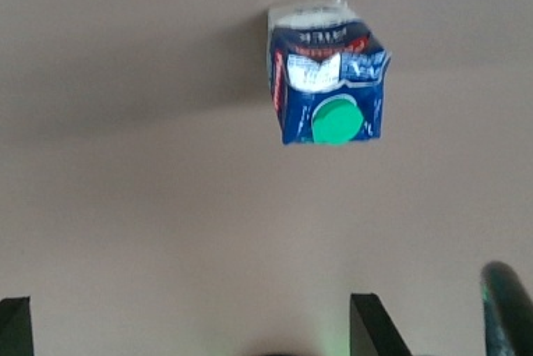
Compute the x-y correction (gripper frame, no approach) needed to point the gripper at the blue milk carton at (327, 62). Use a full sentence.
The alignment correction needed for the blue milk carton at (327, 62) in the tool frame is 7.6 cm to the right and 6.7 cm up.

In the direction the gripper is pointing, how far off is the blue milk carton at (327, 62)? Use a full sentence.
Along where the gripper points, the separation between its tips and the blue milk carton at (327, 62) is 18.4 cm.

